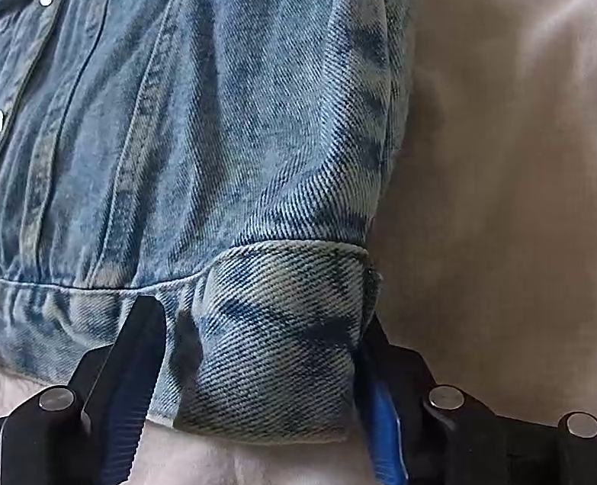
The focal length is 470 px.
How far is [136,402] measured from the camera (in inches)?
3.52

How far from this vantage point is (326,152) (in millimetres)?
107

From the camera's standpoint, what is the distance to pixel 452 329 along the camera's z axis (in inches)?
4.40

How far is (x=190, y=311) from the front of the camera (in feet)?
0.40

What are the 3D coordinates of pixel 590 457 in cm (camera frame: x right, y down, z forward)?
(4.9, 3.7, 6.2)

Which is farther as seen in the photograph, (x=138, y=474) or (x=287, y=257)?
(x=138, y=474)

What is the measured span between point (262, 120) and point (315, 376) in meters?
0.08

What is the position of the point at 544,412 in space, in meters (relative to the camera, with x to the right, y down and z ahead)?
(0.059, 0.042, 0.097)

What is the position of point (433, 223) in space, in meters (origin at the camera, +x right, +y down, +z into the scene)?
(0.035, -0.004, 0.119)

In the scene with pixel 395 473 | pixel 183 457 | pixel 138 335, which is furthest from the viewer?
pixel 183 457

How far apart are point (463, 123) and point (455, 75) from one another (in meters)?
0.01

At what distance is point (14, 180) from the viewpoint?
0.19 m

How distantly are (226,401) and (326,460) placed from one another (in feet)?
0.11

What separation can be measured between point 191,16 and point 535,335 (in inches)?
6.36

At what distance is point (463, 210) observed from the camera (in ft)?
0.38

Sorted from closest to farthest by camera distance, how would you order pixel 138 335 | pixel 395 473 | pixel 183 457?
1. pixel 395 473
2. pixel 138 335
3. pixel 183 457

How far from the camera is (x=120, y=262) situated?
15.2 centimetres

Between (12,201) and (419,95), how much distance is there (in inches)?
7.17

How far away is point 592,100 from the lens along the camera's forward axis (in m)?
0.10

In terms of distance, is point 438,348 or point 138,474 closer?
point 438,348

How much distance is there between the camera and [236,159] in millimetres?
142

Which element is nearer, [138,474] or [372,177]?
[372,177]

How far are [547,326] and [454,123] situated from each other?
59 mm
